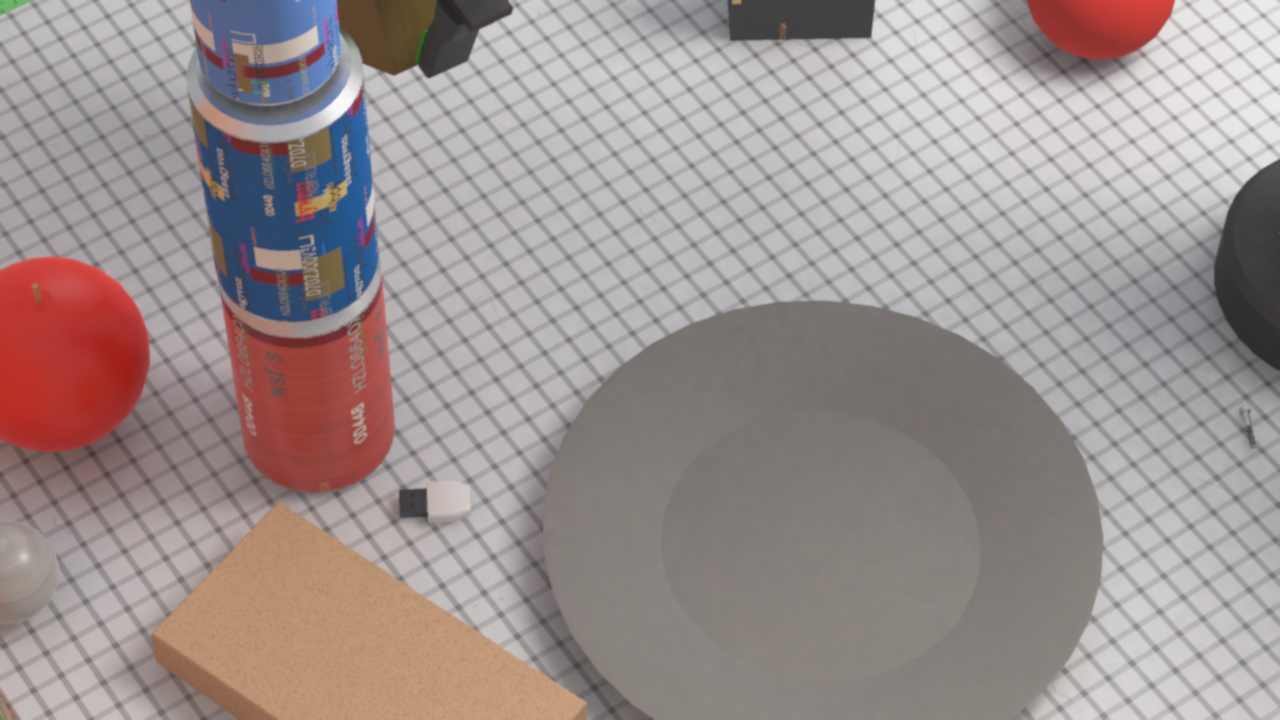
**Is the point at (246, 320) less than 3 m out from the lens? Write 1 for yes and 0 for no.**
1

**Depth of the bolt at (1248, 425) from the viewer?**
1.42 m.

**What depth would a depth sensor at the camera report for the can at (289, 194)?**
I'd estimate 1.23 m.

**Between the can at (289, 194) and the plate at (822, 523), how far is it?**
Roughly 0.30 m.

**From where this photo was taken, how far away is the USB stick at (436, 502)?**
I'd say 1.39 m.

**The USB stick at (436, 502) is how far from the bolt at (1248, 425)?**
I'd say 0.36 m.

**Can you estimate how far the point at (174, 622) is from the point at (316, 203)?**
0.20 m or so.

